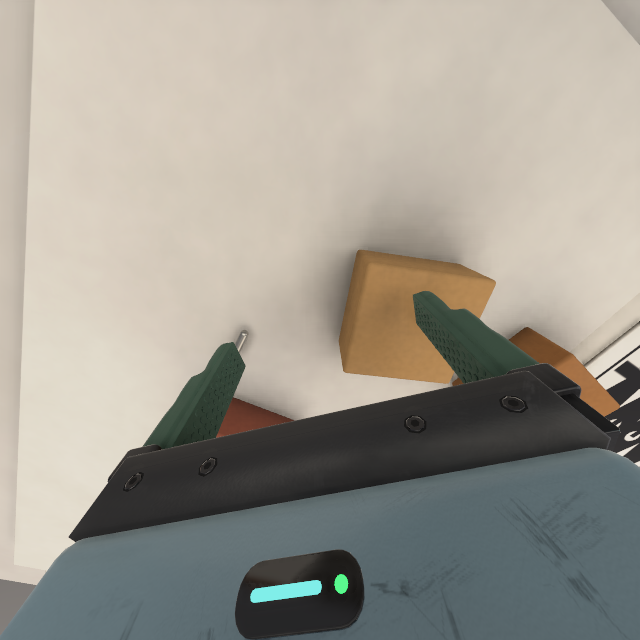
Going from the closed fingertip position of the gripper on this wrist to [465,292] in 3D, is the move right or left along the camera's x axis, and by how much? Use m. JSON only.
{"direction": "right", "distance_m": 0.097}

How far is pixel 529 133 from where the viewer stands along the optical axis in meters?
0.171

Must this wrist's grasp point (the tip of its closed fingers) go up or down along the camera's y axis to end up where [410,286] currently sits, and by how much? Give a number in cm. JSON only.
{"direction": "up", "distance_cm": 3.0}

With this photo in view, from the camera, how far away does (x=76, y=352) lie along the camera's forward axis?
24.4cm

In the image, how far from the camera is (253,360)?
0.251 m

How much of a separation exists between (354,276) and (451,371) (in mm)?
108

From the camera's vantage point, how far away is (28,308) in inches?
8.78

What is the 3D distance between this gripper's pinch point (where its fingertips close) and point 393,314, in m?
0.056

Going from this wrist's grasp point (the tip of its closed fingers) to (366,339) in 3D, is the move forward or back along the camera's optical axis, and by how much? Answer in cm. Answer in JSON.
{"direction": "forward", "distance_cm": 3.1}

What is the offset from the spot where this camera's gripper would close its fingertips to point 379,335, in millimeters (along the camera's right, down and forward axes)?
(42, 4, 30)

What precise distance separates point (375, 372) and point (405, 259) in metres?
0.091

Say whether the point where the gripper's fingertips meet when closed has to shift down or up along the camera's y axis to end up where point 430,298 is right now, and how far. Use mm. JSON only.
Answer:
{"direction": "up", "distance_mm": 19}

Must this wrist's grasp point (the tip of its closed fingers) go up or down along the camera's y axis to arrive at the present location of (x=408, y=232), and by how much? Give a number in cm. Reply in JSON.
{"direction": "up", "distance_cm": 7.8}

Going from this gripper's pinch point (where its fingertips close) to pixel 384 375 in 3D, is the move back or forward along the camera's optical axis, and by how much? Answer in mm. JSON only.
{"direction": "forward", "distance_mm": 47}

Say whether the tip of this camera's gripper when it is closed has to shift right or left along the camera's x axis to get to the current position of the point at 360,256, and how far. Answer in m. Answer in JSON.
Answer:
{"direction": "right", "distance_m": 0.028}

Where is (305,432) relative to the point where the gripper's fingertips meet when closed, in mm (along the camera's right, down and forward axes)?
(-6, 20, -91)

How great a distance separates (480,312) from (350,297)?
94 millimetres

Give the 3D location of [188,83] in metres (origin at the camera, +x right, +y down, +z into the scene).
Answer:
(-0.083, -0.150, 0.157)

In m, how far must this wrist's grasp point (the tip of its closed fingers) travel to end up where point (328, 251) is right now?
0.083

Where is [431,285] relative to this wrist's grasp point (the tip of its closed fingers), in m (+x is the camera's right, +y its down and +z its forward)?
(0.072, -0.031, 0.013)
